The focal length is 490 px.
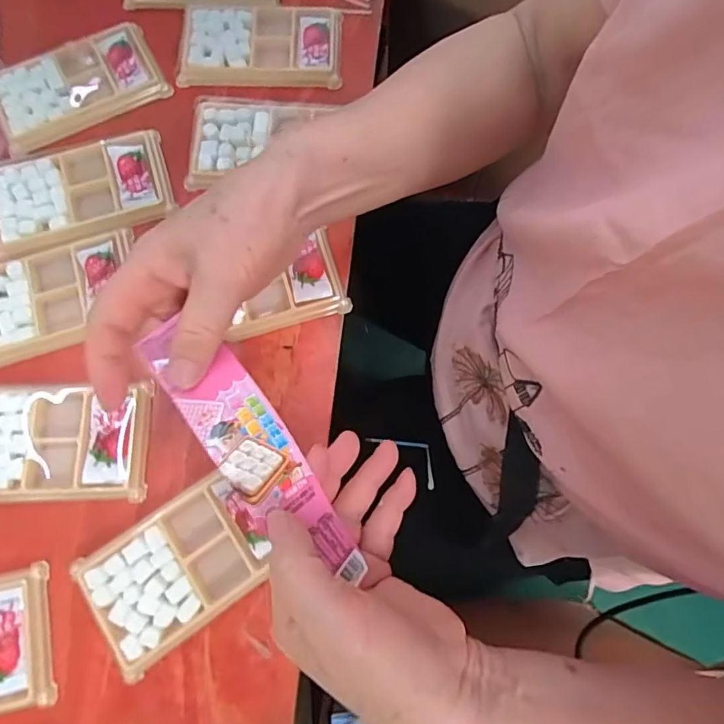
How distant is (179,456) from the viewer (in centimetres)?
34.5

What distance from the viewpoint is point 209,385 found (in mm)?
252

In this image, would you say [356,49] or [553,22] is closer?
[553,22]

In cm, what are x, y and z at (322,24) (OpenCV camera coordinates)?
(-3.5, -29.6, 41.9)

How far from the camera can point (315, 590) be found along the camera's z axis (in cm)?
20.0

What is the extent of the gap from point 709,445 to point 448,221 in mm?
421

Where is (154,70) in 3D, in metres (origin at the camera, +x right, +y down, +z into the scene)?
(-0.176, -0.248, 0.406)

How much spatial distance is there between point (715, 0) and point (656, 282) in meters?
0.103

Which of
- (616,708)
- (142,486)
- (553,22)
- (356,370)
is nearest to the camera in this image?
(616,708)

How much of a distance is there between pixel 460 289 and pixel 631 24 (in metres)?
0.220

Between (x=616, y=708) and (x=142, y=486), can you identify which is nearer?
(x=616, y=708)

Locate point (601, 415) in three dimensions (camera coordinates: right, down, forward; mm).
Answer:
(122, 27, 256)

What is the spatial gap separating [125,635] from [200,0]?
19.47 inches

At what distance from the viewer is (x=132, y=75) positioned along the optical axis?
0.405 m

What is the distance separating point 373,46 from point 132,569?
0.460 m

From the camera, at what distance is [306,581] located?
20.1 cm

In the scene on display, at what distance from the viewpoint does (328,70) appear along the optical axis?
1.336 feet

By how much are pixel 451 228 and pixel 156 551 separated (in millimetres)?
439

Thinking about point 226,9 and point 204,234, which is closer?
point 204,234

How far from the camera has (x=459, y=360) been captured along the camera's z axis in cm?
38.0

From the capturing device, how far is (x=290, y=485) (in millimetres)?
244

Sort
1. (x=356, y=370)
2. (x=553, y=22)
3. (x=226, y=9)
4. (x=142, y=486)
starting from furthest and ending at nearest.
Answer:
(x=356, y=370) > (x=226, y=9) > (x=142, y=486) > (x=553, y=22)

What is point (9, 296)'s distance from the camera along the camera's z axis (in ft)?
1.168
